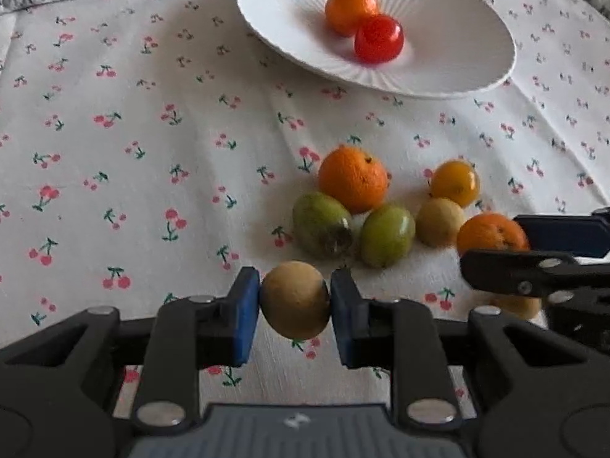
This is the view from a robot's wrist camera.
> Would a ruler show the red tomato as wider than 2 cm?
Yes.
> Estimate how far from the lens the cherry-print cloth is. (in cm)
Approx. 23.6 cm.
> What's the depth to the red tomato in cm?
Approx. 31.3 cm.
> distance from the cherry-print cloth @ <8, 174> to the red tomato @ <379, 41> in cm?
Approx. 26.0 cm.
